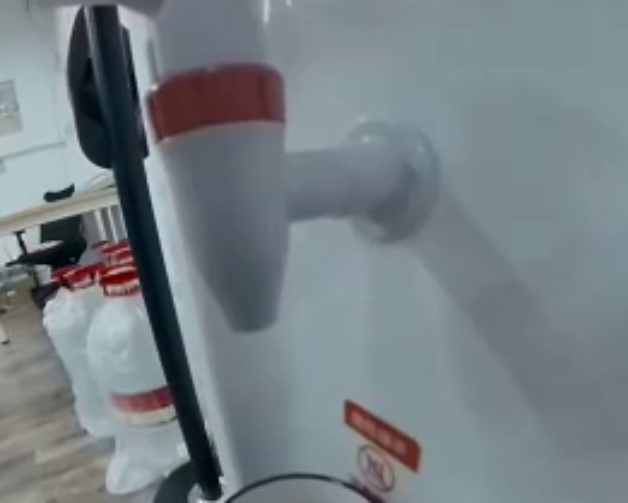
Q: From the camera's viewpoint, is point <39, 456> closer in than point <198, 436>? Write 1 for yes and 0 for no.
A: 0
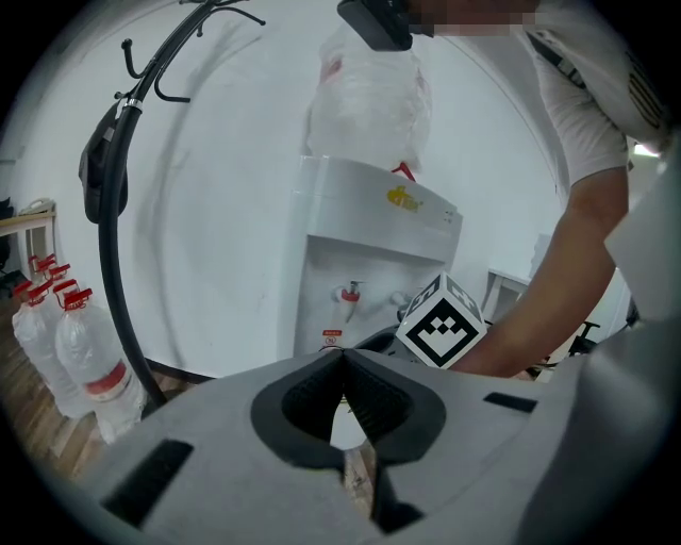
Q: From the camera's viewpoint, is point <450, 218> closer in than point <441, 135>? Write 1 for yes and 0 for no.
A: 1
